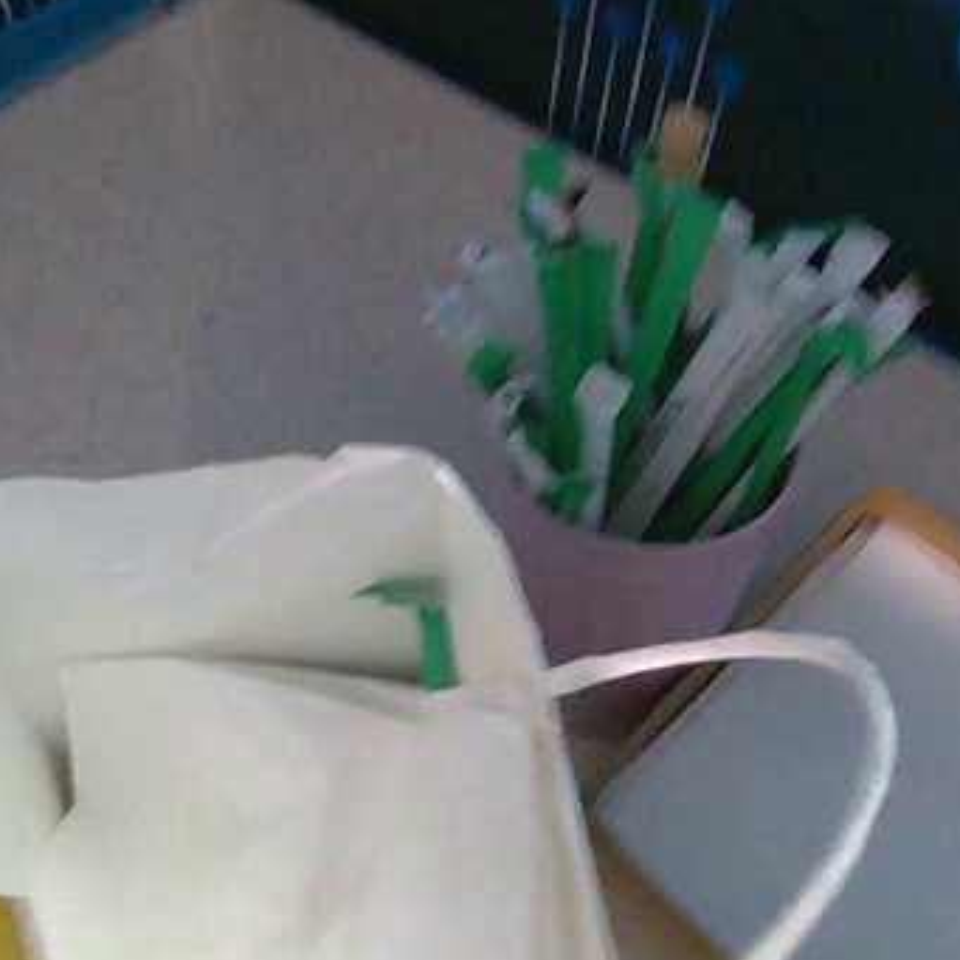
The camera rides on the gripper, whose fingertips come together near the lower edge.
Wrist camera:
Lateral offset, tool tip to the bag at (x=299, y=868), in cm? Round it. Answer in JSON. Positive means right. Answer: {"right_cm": -6}
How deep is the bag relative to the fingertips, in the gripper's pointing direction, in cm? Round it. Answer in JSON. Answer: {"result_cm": 16}
